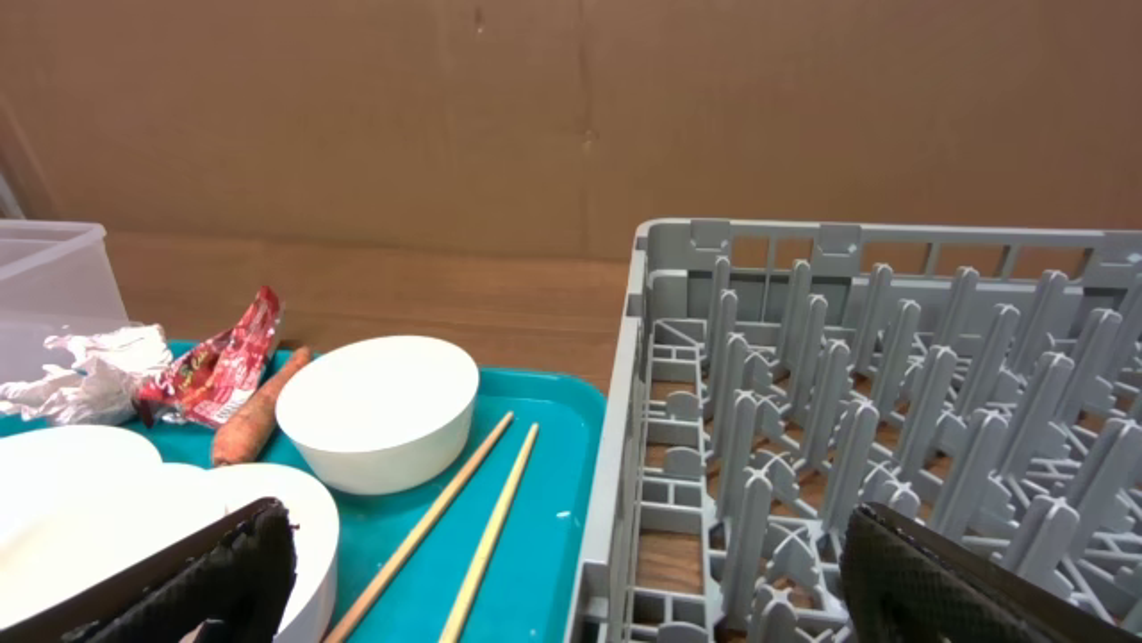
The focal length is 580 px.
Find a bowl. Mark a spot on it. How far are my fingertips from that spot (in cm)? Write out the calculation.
Where the fingertips would meet: at (564, 531), depth ≈ 9.5 cm
Bowl: at (375, 404), depth ≈ 38.6 cm
Ahead = object depth - fingertip depth = 38.6 - 9.5 = 29.1 cm
Right of the fingertips ≈ -12.7 cm
Down from the fingertips ≈ 2.2 cm
Total distance = √(ahead² + right² + down²) = √(29.1² + (-12.7)² + 2.2²) = 31.8 cm
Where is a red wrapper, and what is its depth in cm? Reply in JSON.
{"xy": [207, 383], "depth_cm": 41.6}
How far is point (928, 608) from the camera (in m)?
0.074
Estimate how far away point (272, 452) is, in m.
0.372
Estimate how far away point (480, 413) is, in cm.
40.2
